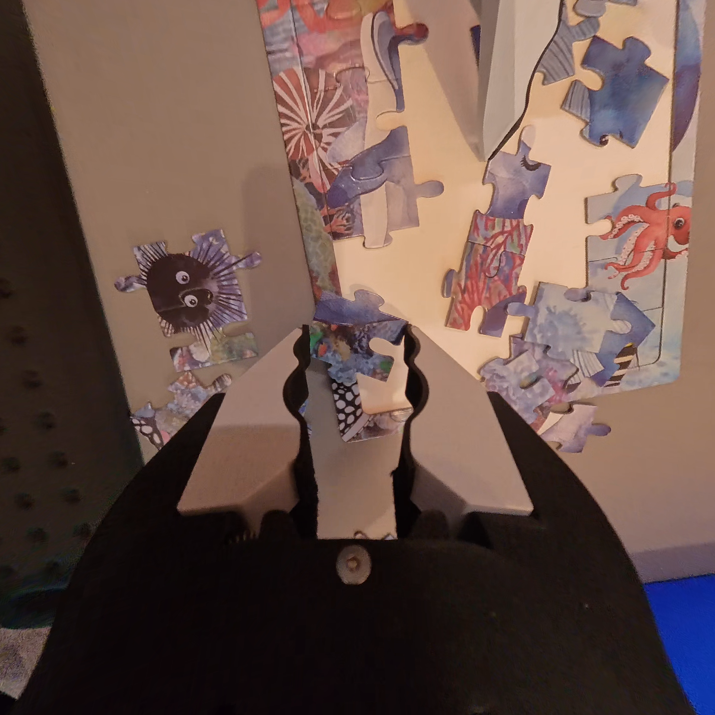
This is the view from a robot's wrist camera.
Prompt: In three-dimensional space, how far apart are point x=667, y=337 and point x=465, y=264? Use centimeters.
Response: around 13.8 centimeters

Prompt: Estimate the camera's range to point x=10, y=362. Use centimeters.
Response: around 14.3 centimeters

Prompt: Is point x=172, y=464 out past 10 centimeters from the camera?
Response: no

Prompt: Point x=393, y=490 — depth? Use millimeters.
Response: around 195 millimeters

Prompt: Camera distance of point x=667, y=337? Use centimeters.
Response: around 18.5 centimeters

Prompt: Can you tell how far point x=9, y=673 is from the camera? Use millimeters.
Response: around 727 millimeters

